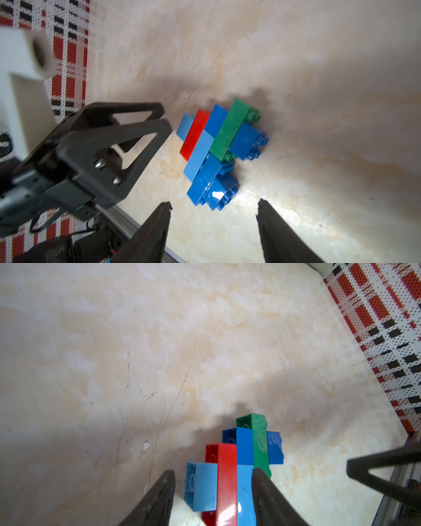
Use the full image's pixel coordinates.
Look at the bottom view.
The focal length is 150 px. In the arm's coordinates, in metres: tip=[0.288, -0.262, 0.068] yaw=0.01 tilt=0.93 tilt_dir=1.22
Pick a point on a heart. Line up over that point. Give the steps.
Heart: pixel (236, 460)
Where the gripper would land: (198, 472)
Gap right in the picture ≈ 0.037 m
Gap up in the picture ≈ 0.008 m
Picture right, in the arm's axes = (cos(yaw), sin(yaw)) = (cos(0.01), sin(0.01)) = (1.000, 0.010)
Picture up, in the arm's axes = (-sin(yaw), cos(yaw)) = (-0.010, 1.000)
Move = gap right · picture right + gap up · picture up = 0.037 · (1.000, 0.010) + 0.008 · (-0.010, 1.000) = (0.037, 0.008) m
New position = tip + move = (0.288, -0.262) + (0.037, 0.008) = (0.325, -0.254) m
Length of the move = √(0.037² + 0.008²) = 0.038 m
Lined up before moving (within 0.02 m)? 0.038 ≥ 0.02, so no
